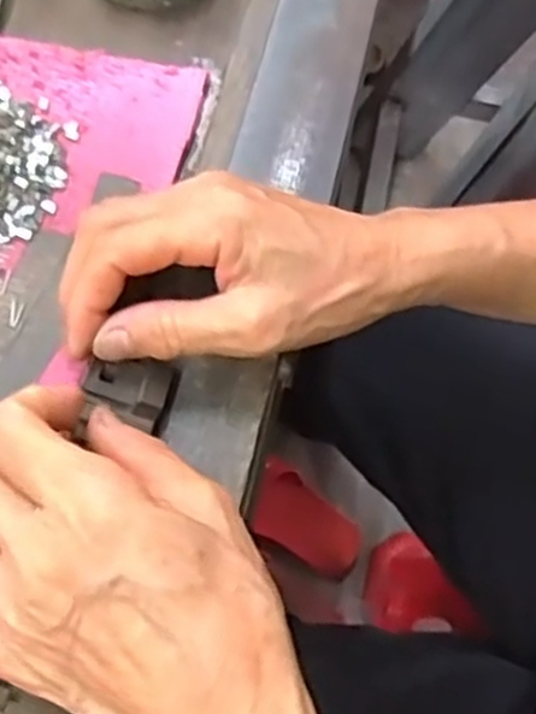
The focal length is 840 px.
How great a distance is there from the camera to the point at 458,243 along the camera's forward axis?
32.0cm

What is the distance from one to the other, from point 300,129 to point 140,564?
0.220 m

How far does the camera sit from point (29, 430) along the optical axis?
10.36 inches

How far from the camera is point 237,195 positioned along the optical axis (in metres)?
0.296

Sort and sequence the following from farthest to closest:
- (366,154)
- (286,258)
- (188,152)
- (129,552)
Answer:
(366,154) > (188,152) > (286,258) > (129,552)

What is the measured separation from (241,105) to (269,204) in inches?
4.59

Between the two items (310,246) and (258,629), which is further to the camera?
(310,246)

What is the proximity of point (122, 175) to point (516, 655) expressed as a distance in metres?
0.371

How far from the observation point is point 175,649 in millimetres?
250

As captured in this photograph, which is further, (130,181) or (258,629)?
(130,181)

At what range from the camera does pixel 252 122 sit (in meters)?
0.387

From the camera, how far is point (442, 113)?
1072 mm

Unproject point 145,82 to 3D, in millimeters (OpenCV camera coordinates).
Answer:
(-58, -130, 389)

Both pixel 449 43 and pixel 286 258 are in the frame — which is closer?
pixel 286 258

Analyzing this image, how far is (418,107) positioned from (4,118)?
0.778 m

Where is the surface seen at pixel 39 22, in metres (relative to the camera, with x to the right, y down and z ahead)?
(-0.118, -0.172, 0.419)

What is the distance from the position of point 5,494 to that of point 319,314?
0.401ft

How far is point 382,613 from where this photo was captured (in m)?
0.899

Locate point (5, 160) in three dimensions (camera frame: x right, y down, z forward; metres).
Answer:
(-0.115, -0.086, 0.362)

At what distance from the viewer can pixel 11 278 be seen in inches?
13.96

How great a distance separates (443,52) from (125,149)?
66.2 centimetres

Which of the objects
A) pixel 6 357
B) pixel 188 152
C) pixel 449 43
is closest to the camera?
pixel 6 357

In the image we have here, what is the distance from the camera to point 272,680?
0.257 meters
